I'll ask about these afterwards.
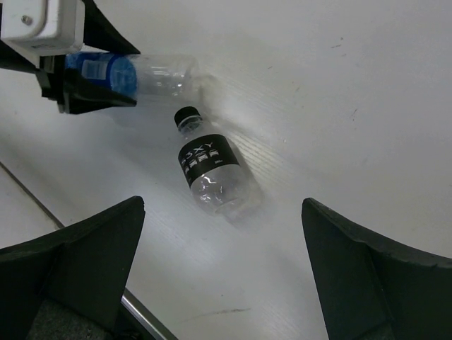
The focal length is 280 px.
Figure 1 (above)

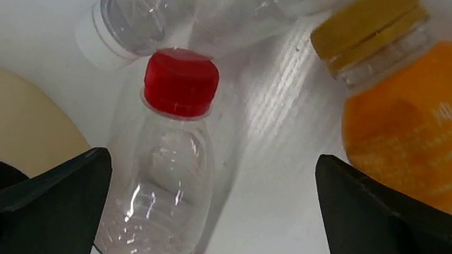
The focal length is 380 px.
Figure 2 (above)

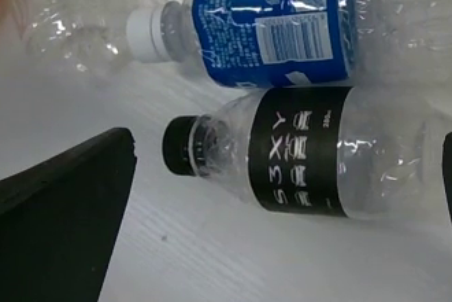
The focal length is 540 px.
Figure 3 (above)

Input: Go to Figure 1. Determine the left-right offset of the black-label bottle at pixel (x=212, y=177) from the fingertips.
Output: 1.6 centimetres left
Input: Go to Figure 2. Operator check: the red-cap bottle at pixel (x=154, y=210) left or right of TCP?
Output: left
